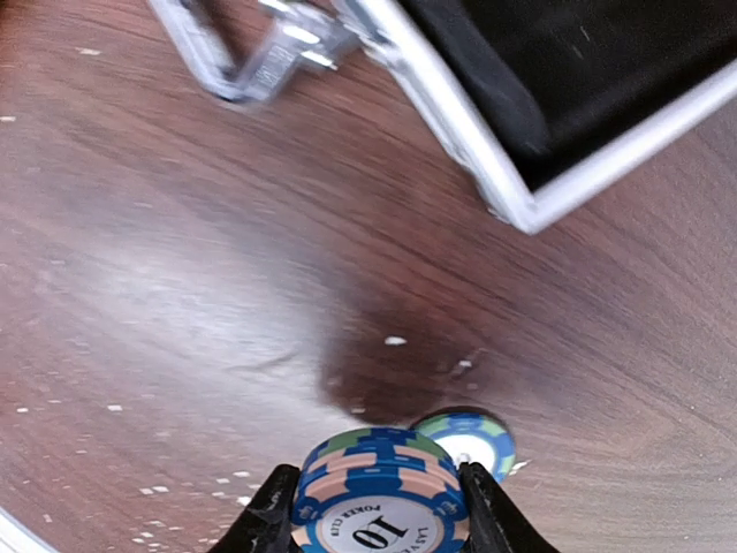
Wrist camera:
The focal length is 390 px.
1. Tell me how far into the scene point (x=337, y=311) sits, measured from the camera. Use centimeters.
10.5 centimeters.
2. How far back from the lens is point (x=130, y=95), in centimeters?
9.0 centimeters.
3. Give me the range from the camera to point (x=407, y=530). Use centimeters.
7.0 centimeters.
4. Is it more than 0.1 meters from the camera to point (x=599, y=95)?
No.
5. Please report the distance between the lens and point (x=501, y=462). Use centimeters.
11.5 centimeters.
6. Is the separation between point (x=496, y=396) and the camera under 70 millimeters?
No.
